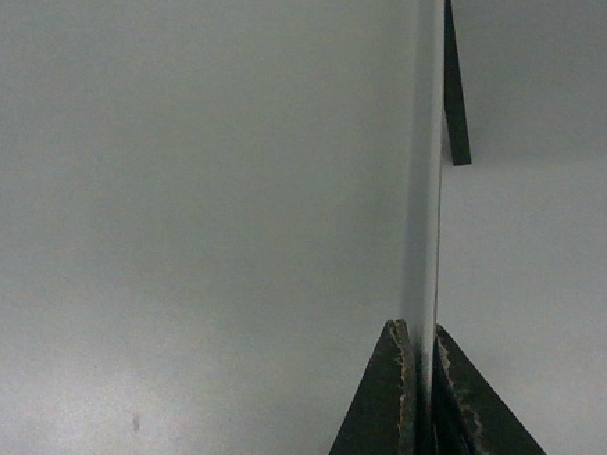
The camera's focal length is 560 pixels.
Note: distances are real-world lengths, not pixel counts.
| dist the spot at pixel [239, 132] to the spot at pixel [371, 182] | 4.0 cm |
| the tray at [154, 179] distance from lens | 14.6 cm |
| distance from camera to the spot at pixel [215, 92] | 15.3 cm |
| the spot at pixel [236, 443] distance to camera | 10.9 cm |
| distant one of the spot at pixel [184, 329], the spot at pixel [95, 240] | The spot at pixel [95, 240] |
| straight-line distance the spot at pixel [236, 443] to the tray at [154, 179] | 7.0 cm |
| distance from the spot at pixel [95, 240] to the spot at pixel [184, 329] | 3.8 cm |
